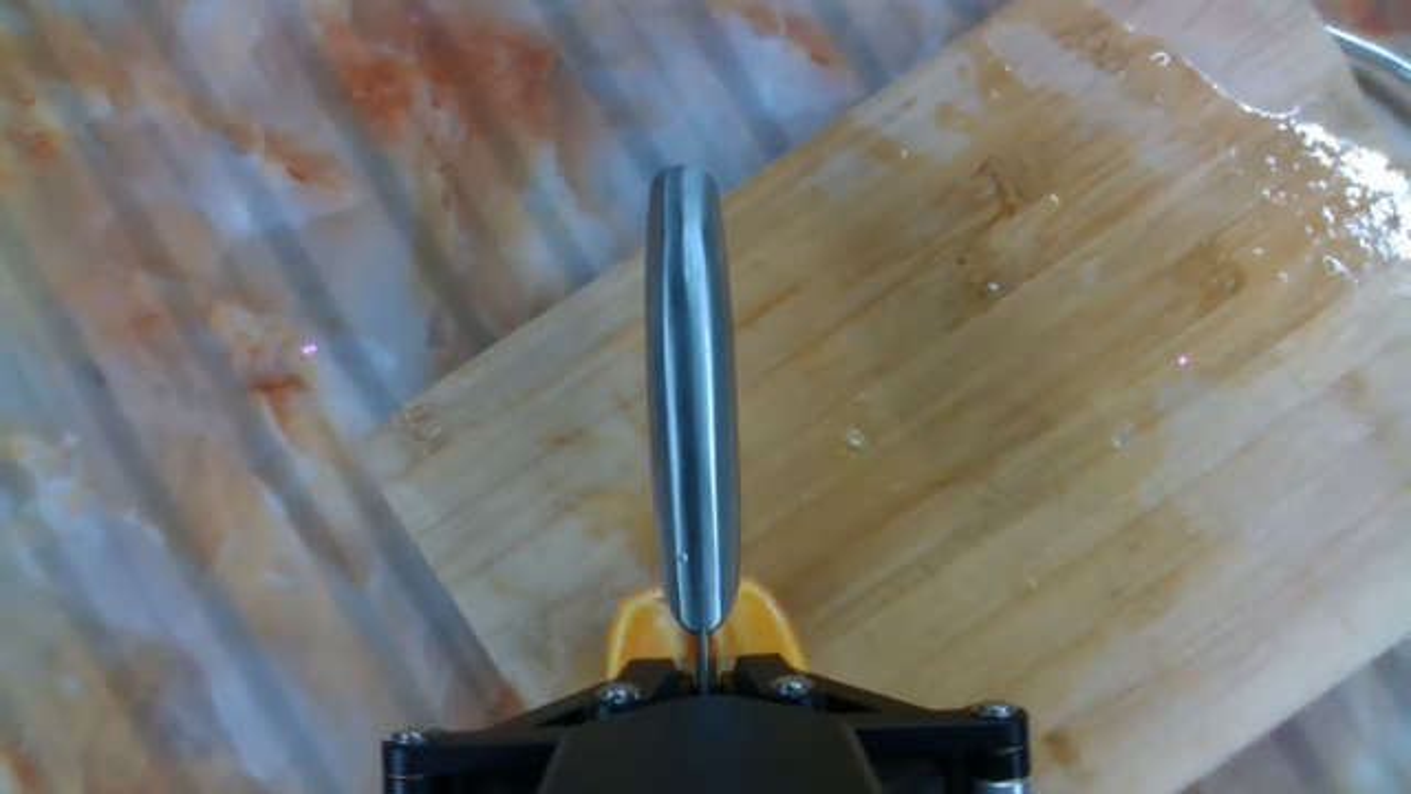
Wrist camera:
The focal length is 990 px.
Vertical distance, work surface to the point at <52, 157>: 0.0 inches
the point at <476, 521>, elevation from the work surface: 0.7 inches
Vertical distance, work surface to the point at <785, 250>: 0.6 inches
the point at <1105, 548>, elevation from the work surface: 0.7 inches
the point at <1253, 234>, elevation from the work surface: 0.7 inches
